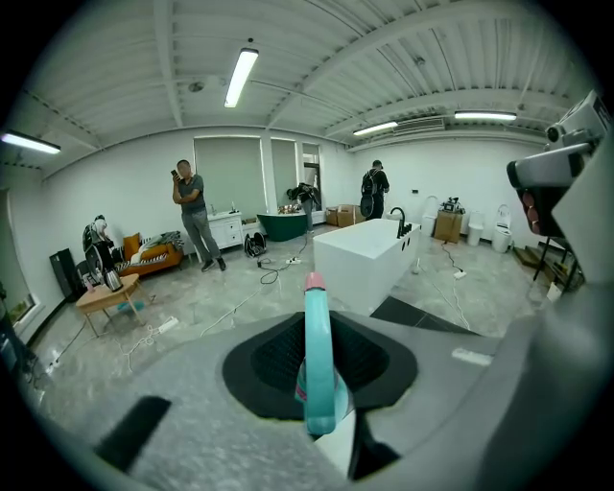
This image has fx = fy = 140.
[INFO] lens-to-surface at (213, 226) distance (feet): 8.1
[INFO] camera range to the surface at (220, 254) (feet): 7.1
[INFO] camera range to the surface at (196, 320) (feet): 3.8
